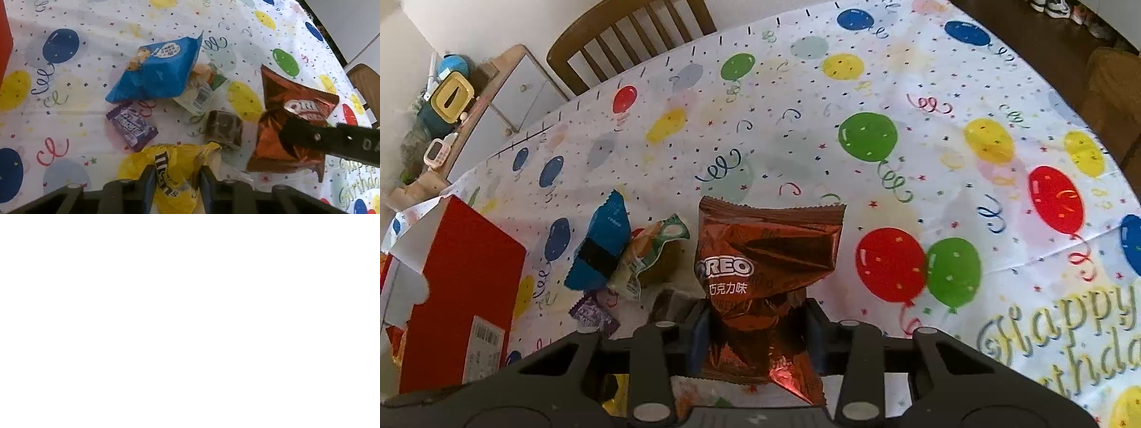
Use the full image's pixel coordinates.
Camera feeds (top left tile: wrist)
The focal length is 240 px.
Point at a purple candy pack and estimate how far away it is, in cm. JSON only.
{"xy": [132, 126], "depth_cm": 19.2}
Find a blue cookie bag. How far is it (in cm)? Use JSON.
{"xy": [155, 69], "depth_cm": 18.1}
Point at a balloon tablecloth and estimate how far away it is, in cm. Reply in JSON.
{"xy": [81, 3], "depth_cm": 25.6}
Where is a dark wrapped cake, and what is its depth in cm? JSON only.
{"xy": [223, 127], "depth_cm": 19.9}
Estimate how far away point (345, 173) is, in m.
0.249
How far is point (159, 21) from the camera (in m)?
0.275
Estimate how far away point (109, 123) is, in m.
0.194
